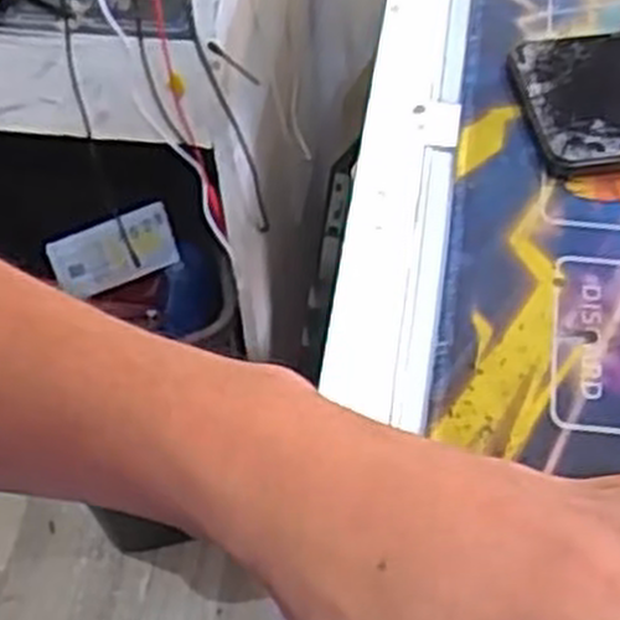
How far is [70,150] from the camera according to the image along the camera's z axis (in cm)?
103.2

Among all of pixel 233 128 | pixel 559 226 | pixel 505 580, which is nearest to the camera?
pixel 505 580

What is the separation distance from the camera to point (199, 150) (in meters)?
1.013

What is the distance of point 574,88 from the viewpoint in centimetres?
39.8

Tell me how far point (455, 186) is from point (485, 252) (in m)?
0.034

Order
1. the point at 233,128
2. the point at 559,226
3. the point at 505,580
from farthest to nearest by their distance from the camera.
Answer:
the point at 233,128, the point at 559,226, the point at 505,580

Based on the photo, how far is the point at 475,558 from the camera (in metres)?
0.219

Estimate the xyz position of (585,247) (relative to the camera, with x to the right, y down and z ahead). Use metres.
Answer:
(0.101, -0.023, 0.361)

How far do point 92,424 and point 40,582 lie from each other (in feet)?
4.121

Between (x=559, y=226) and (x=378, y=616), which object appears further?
(x=559, y=226)

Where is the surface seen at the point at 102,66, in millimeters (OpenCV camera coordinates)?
(-188, -218, 944)

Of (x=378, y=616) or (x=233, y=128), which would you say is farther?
(x=233, y=128)

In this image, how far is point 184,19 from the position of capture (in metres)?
0.911

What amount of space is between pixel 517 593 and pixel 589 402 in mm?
123

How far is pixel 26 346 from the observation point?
0.907 feet

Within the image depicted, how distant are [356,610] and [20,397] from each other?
0.109 meters

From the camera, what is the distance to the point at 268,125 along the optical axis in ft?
4.177

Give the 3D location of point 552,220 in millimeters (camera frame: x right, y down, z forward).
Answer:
(91, -33, 370)

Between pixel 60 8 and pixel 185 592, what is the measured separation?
0.813 m

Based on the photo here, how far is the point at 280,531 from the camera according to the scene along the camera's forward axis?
0.783 feet

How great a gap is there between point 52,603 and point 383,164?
1174 millimetres

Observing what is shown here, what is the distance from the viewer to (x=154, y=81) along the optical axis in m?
0.949
